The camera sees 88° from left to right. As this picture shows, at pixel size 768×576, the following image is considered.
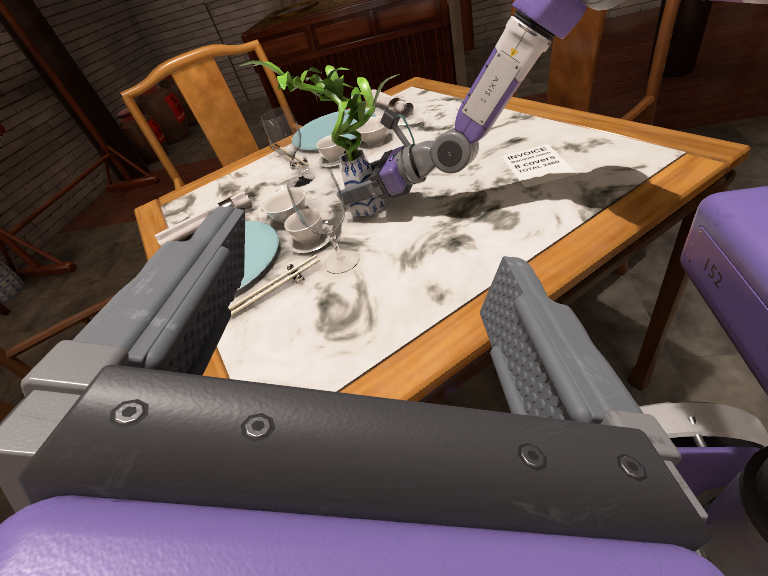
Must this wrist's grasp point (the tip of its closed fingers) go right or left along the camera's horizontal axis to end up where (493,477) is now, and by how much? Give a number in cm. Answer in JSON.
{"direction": "right", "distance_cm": 2.1}

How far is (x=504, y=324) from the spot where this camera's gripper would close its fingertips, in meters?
0.053

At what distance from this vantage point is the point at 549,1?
0.507 metres

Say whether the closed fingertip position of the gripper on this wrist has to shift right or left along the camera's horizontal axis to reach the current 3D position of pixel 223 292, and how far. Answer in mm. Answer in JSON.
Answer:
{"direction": "left", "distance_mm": 46}

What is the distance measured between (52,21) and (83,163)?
1112 mm

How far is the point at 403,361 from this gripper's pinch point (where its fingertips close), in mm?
399

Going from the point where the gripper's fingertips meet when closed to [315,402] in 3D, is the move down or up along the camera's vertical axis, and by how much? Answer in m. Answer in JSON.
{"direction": "down", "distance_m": 0.027}

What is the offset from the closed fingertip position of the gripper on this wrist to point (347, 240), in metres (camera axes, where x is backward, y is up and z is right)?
(-0.617, 0.083, -0.066)

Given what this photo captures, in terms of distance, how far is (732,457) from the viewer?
697mm

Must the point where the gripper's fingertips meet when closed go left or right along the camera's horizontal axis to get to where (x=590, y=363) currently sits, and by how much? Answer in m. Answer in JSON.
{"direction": "right", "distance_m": 0.058}

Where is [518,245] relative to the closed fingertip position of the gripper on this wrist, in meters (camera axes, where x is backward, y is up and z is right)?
(-0.495, 0.060, 0.222)

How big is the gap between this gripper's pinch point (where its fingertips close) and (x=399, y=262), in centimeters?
53.6

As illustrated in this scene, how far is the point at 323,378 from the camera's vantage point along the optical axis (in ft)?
1.796

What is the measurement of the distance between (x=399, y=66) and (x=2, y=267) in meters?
2.646

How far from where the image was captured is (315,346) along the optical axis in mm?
593

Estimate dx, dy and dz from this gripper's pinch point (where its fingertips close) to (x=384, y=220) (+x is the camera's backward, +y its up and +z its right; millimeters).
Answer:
(-637, 125, 5)

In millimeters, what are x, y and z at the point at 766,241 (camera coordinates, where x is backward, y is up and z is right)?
(-336, 39, 322)

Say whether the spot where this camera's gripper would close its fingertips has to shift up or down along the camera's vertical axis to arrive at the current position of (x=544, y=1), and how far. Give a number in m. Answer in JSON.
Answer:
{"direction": "up", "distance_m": 0.358}

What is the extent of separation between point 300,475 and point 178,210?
1.149 m

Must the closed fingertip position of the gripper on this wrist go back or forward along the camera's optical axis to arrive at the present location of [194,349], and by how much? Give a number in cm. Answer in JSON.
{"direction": "back", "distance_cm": 4.7}
